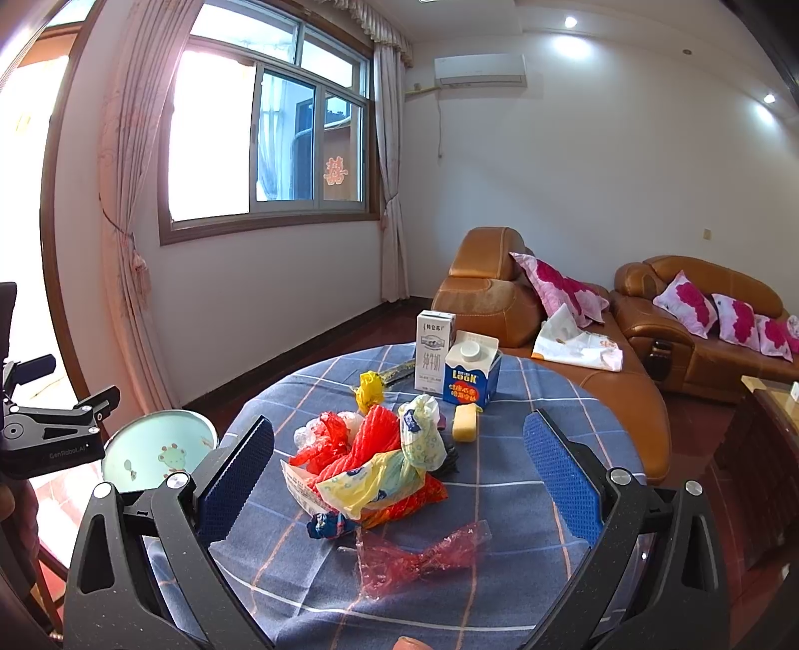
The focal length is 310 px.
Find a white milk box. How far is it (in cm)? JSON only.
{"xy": [433, 357], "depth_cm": 48.4}
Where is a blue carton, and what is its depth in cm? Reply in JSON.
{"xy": [470, 377], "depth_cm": 44.5}
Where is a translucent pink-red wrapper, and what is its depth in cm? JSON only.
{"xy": [425, 558], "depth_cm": 20.0}
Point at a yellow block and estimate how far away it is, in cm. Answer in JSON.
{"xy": [465, 423], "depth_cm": 36.8}
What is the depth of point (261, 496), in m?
0.28
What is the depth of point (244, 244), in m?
1.42
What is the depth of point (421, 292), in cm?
288.4
